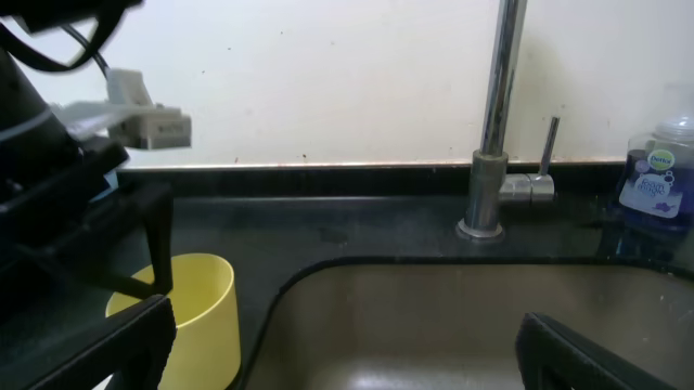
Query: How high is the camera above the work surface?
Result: About 0.249 m
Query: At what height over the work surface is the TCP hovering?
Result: About 0.172 m
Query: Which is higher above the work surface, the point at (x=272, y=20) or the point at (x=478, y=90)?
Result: The point at (x=272, y=20)
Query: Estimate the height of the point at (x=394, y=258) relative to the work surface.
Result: About 0.000 m
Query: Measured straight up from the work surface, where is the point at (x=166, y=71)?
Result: About 0.186 m
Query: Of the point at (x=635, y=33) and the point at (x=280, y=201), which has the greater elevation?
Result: The point at (x=635, y=33)
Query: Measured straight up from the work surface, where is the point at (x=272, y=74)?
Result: About 0.177 m
